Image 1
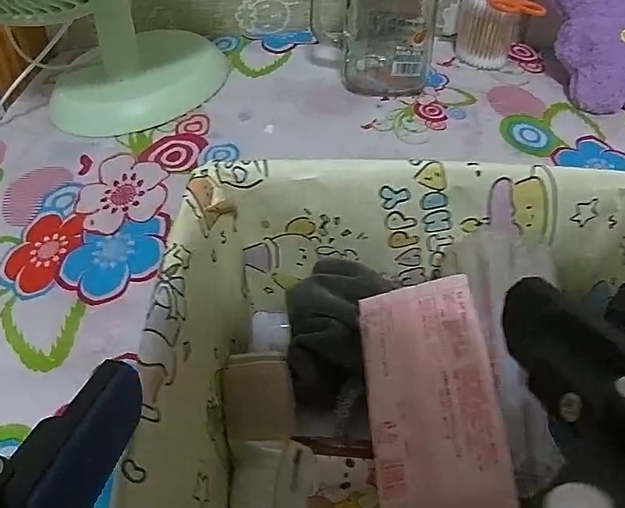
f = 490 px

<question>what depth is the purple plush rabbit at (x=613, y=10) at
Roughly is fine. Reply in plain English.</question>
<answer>The depth is 0.34 m.</answer>
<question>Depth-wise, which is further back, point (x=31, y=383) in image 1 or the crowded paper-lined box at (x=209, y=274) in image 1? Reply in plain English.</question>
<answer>point (x=31, y=383) in image 1</answer>
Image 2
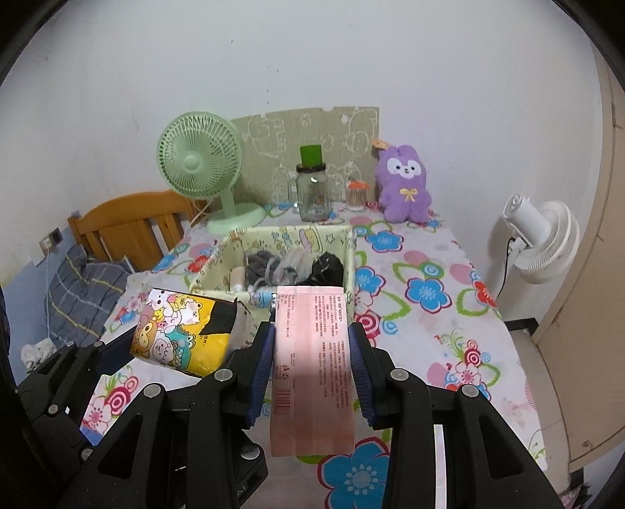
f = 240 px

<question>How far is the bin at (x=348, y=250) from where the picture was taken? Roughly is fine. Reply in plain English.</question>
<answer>I'd say 0.30 m.</answer>
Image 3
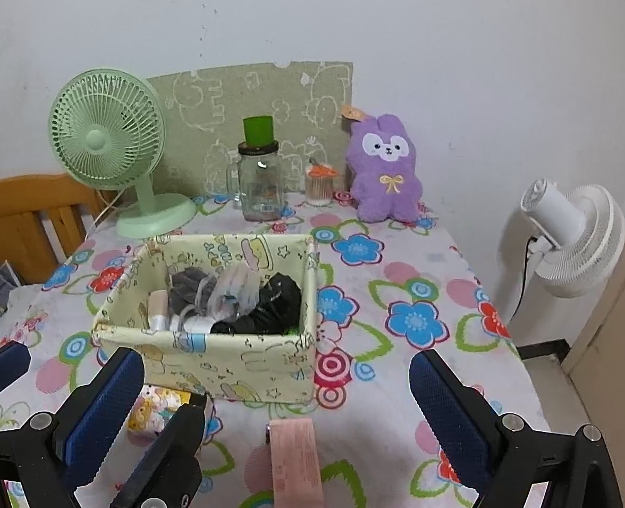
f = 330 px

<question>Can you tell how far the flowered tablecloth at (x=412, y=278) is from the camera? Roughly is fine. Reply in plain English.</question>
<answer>0.45 m.</answer>
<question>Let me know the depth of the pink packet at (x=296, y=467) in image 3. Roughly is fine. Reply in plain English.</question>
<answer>The depth is 0.23 m.</answer>
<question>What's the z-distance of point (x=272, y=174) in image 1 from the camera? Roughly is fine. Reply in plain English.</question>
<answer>0.18 m or so.</answer>
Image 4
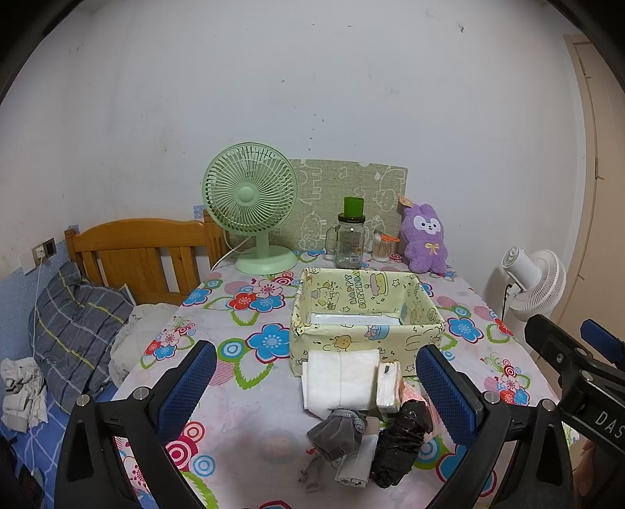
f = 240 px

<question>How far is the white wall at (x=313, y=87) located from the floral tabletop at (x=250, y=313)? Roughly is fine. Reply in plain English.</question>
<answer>Best guess: 0.64 m.</answer>
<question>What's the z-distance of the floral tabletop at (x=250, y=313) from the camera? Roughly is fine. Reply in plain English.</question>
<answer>The depth is 0.45 m.</answer>
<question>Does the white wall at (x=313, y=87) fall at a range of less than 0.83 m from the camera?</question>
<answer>Yep.</answer>
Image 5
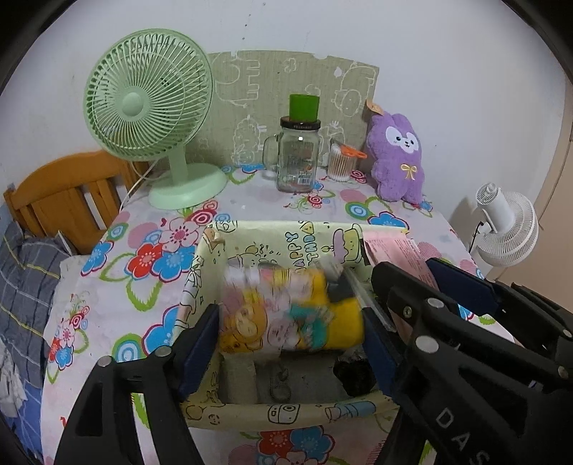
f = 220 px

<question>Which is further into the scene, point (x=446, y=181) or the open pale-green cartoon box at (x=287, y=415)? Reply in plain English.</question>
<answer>It would be point (x=446, y=181).</answer>
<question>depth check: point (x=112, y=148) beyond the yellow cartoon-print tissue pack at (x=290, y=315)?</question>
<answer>Yep.</answer>
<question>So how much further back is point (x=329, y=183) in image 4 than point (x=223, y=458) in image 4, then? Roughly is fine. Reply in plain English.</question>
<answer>0.49 m more distance.</answer>
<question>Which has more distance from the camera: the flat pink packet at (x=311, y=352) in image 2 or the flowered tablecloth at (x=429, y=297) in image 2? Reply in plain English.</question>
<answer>Looks like the flowered tablecloth.</answer>
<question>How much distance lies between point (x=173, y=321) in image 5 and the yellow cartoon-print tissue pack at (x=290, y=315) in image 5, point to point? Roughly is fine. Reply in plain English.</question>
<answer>Close to 0.18 m.</answer>
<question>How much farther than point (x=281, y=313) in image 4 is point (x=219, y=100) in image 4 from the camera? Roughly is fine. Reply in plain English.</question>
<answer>0.11 m behind.</answer>
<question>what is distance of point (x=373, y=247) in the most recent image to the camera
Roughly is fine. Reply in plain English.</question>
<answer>It's roughly 0.12 m from the lens.</answer>
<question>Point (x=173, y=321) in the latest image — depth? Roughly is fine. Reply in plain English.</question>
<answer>0.22 m or so.</answer>
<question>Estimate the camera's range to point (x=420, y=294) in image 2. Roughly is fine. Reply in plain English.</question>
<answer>Around 0.36 m.</answer>
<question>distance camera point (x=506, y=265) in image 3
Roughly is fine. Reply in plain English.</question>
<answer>It's about 0.86 m away.</answer>
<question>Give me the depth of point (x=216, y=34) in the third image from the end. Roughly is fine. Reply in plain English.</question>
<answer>It's 0.52 m away.</answer>
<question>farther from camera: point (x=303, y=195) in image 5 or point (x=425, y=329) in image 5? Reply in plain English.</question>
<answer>Point (x=303, y=195) in image 5 sits farther back.</answer>
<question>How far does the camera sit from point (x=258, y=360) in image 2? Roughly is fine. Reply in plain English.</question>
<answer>I'd estimate 0.09 m.</answer>
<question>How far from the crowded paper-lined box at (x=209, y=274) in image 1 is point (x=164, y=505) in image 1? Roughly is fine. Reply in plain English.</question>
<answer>They're about 0.08 m apart.</answer>
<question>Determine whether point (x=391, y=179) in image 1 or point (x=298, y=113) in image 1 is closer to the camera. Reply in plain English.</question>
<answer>Point (x=391, y=179) in image 1, I think.</answer>
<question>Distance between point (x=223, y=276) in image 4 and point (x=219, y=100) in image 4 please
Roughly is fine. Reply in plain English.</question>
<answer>Roughly 0.54 m.</answer>
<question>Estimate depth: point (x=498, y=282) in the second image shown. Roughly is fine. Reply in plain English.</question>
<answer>It's roughly 0.63 m from the lens.</answer>
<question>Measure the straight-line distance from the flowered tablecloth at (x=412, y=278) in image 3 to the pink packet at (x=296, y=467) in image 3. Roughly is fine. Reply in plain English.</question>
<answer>About 0.31 m, straight-line.</answer>
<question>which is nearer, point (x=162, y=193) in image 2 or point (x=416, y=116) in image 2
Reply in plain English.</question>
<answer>That would be point (x=416, y=116) in image 2.</answer>
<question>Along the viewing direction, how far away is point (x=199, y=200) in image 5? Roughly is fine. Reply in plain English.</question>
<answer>Somewhere near 0.38 m.</answer>
